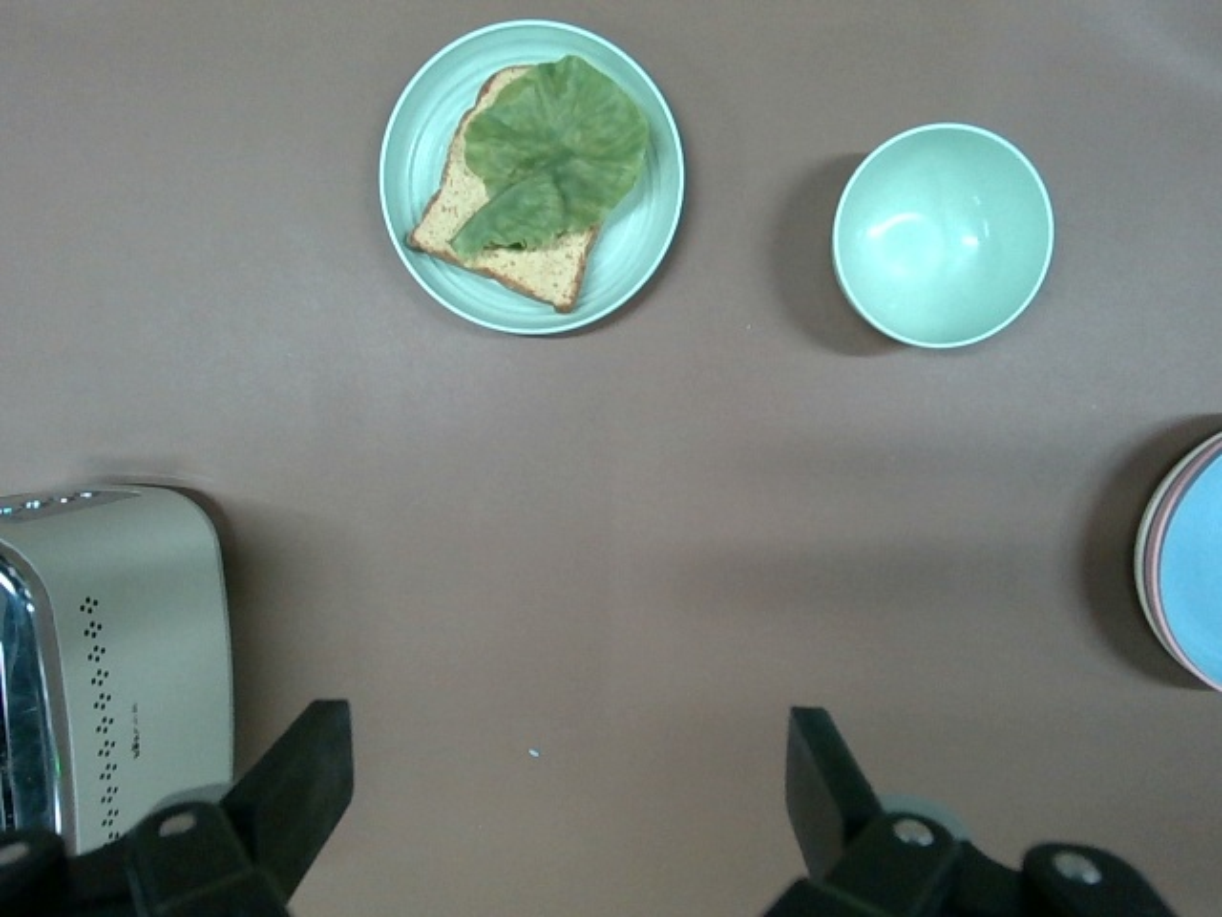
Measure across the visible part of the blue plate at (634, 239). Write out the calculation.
Real size ~ 19.9 cm
Opposite edges: (380, 176), (684, 176)
Apparent size = 684 - 380 = 304 px
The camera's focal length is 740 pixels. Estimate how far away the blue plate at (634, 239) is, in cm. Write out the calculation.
Depth = focal length * real size / apparent size = 740 * 19.9 / 304 = 48.4 cm
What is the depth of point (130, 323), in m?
0.516
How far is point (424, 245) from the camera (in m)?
0.480
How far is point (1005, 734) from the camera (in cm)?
53.4
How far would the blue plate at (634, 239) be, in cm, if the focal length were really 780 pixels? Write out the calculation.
Depth = focal length * real size / apparent size = 780 * 19.9 / 304 = 51.1 cm
